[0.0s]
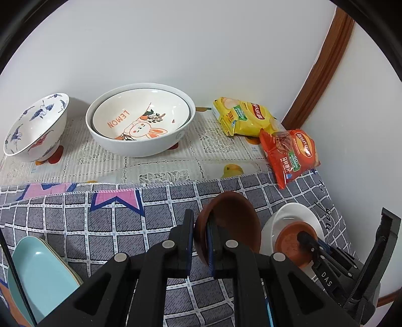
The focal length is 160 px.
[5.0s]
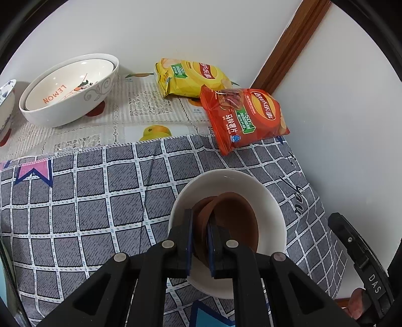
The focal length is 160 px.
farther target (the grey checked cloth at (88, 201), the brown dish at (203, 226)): The grey checked cloth.
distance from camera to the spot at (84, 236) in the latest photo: 4.8 in.
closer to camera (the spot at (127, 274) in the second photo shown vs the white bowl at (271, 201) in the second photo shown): The spot at (127, 274) in the second photo shown.
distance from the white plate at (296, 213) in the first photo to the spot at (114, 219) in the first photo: 10.6 in.
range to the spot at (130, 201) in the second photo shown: 6.3 in.
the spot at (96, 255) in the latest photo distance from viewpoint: 4.7 in.
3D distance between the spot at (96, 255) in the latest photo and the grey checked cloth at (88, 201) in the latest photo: 2.4 in.
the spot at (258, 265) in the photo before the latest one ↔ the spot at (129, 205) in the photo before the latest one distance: 7.2 in.
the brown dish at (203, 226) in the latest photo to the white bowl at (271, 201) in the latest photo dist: 3.7 in.
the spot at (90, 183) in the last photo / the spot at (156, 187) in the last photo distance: 3.3 in.
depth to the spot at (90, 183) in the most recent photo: 5.9 in.
